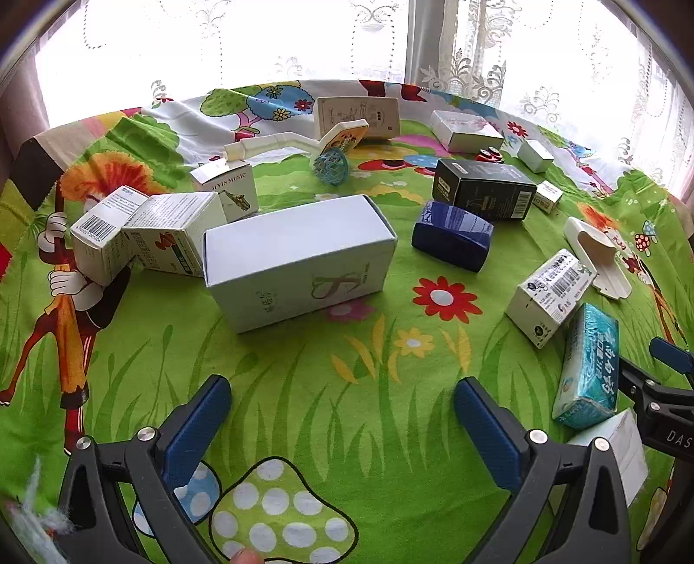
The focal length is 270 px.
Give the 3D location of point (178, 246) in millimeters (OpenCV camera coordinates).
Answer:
(-93, -31, 129)

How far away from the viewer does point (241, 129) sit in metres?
0.280

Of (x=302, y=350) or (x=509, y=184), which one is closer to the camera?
(x=302, y=350)

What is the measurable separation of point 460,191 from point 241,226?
14.8 centimetres

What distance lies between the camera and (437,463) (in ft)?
0.292

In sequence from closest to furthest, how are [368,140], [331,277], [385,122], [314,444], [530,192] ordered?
1. [314,444]
2. [331,277]
3. [530,192]
4. [385,122]
5. [368,140]

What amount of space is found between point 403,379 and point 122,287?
0.644 ft

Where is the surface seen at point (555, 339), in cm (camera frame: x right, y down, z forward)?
(12.8, 2.4, 12.3)

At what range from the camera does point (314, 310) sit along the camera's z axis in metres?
0.135

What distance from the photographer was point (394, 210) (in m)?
0.194

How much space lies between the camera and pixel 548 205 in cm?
20.9

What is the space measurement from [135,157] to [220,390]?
0.260 metres

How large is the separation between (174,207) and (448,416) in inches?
7.26

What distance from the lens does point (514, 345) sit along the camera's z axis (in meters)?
0.122

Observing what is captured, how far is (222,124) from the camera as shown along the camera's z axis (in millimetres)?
272

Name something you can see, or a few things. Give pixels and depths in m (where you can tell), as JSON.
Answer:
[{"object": "white box", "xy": [620, 456]}, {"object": "black box", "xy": [484, 194], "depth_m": 0.170}, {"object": "red toy", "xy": [489, 155], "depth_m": 0.214}]

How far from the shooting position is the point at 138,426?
3.62 inches

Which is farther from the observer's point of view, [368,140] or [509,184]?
[368,140]
